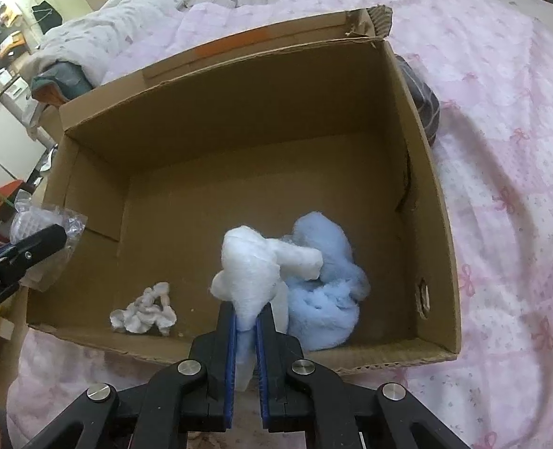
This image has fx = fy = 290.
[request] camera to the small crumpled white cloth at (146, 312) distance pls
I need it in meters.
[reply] 0.215 m.
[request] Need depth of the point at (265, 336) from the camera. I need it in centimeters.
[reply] 9.4 cm.
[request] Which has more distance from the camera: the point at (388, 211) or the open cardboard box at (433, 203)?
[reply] The point at (388, 211).
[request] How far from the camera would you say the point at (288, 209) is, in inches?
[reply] 9.5 in.
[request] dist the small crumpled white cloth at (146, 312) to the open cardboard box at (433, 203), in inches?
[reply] 8.6 in.
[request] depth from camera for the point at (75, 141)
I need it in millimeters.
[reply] 226 mm.
